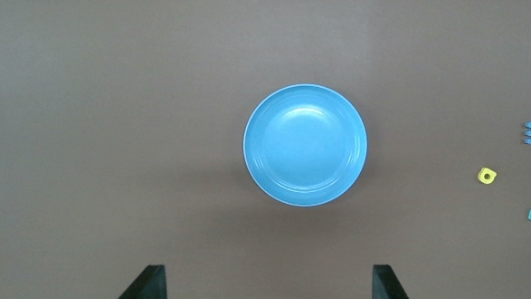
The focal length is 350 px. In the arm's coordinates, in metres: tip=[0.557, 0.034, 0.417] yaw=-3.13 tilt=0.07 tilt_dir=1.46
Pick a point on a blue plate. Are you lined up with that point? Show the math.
Blue plate: at (305, 144)
Where the gripper would land: (288, 138)
Offset right in the picture ≈ 0.028 m
Offset up in the picture ≈ -0.011 m
Picture right, in the arm's axes = (cos(yaw), sin(yaw)) = (cos(-3.13), sin(-3.13)) = (-1.000, -0.012)
Picture up, in the arm's axes = (-sin(yaw), cos(yaw)) = (0.012, -1.000)
Move = offset right × picture right + offset up × picture up = 0.028 × (-1.000, -0.012) + (-0.011) × (0.012, -1.000) = (-0.028, 0.011) m
Goal = tip + move = (0.557, 0.034) + (-0.028, 0.011) = (0.529, 0.045) m
Distance to move = √((-0.028)² + 0.011²) = 0.030 m
Lined up (within 0.02 m)? 0.030 ≥ 0.02, so no
